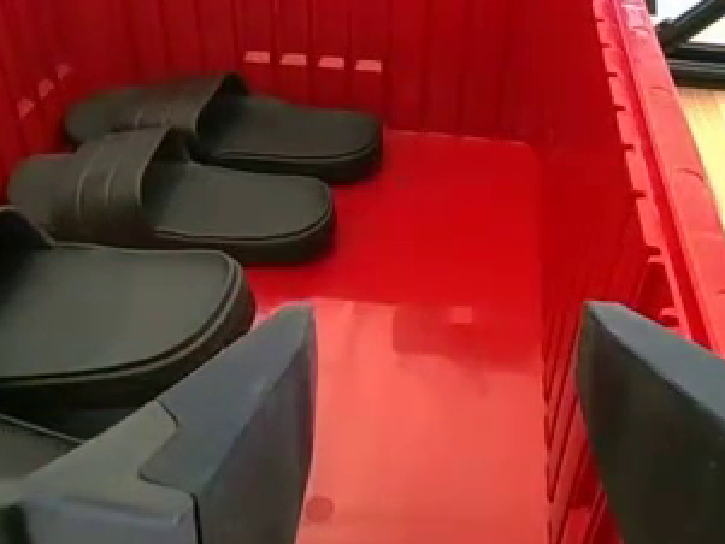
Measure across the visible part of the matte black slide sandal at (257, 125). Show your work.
Real size ≈ 23.7 cm
Endpoints: (91, 98), (381, 145)
Size in the image = √((381 - 91)² + (145 - 98)²) = 294 px
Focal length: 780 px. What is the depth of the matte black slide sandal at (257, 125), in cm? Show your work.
Depth = focal length · real size / size in the image = 780 · 23.7 / 294 = 62.9 cm
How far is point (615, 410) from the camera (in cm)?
9.2
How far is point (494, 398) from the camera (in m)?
0.443
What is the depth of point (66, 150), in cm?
62.2
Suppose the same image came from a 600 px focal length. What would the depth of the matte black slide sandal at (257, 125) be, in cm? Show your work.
Depth = focal length · real size / size in the image = 600 · 23.7 / 294 = 48.4 cm
